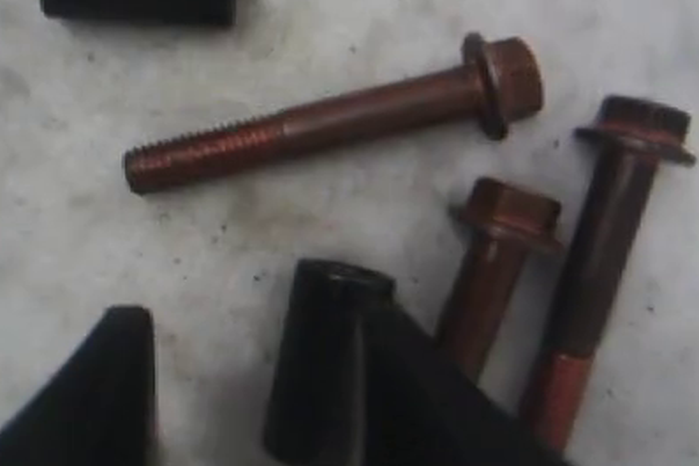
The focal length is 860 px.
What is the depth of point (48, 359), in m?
0.16
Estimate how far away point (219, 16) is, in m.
0.15
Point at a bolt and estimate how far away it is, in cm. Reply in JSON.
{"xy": [640, 132], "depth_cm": 14.9}
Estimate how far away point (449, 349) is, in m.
0.15
